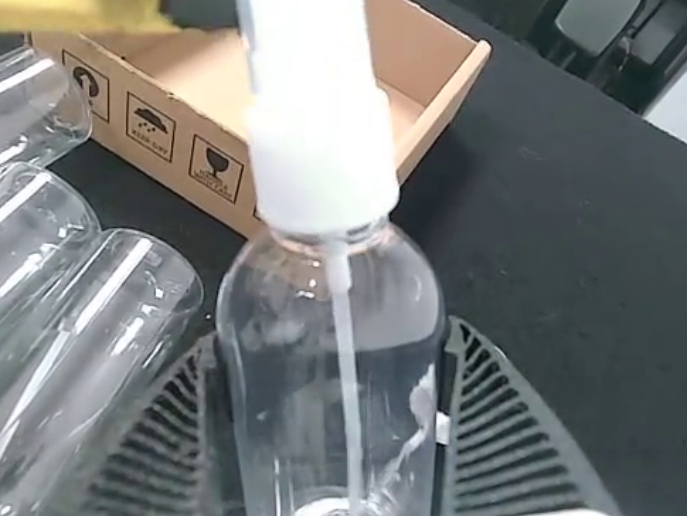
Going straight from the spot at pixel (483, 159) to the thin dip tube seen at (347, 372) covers 10 inches.
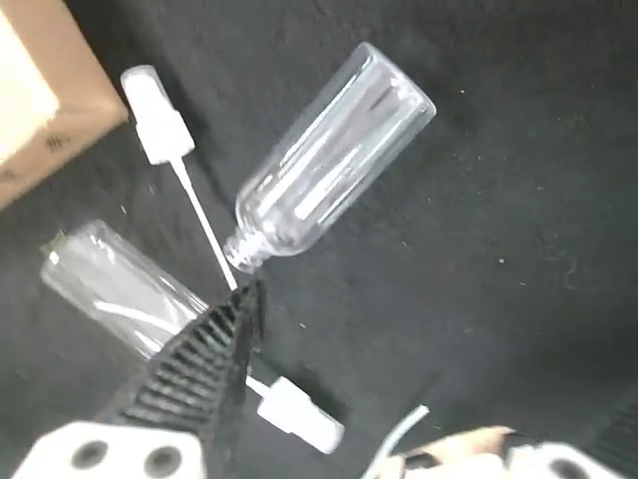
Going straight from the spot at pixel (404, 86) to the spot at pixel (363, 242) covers 3 inches.
